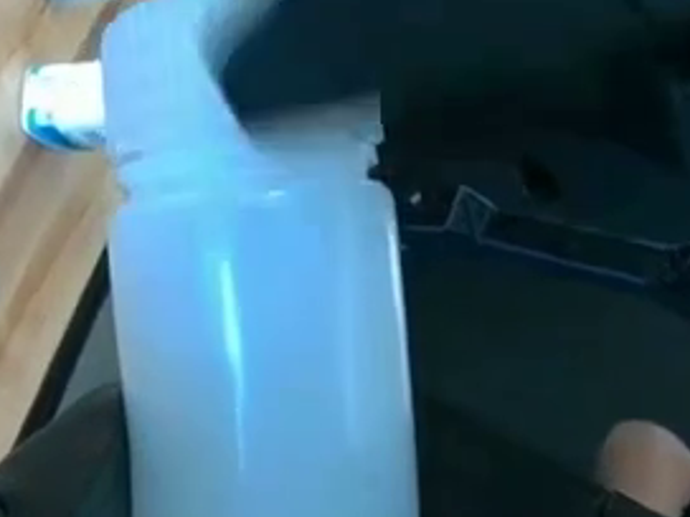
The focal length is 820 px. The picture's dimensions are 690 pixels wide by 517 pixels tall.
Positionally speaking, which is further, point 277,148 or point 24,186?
point 24,186

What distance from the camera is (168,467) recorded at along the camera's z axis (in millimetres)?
88

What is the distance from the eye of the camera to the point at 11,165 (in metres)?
0.407

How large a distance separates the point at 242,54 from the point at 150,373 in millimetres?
36

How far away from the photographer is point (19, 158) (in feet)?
1.350

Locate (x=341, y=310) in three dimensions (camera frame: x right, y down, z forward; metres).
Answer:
(-0.001, 0.006, 0.091)

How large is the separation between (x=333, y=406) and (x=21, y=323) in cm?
36.8

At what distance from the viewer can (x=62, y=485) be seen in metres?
0.071

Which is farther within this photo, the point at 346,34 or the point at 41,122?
the point at 41,122

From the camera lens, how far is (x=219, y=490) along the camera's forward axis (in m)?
0.086

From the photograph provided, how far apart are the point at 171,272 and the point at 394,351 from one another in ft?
0.088

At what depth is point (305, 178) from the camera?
9.1 centimetres

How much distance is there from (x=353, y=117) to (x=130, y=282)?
1.22 inches

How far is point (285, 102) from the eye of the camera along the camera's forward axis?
0.290 ft

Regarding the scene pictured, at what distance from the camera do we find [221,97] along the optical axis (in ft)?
0.295

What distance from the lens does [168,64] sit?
9.1 centimetres

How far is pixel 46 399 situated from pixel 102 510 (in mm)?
396

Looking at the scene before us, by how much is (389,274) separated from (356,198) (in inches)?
0.40

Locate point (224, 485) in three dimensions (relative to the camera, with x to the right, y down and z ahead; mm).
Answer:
(-13, 24, 86)

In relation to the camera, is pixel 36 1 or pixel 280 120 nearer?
pixel 280 120

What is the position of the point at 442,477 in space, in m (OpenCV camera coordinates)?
(0.010, 0.023, 0.088)
